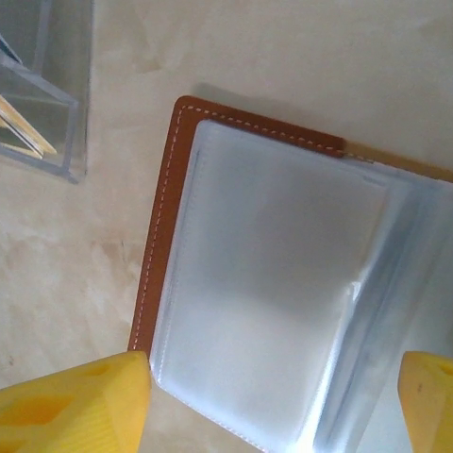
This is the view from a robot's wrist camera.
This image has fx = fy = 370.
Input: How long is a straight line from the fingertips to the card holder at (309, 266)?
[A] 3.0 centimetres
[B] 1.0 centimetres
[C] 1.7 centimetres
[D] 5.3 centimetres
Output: [A] 3.0 centimetres
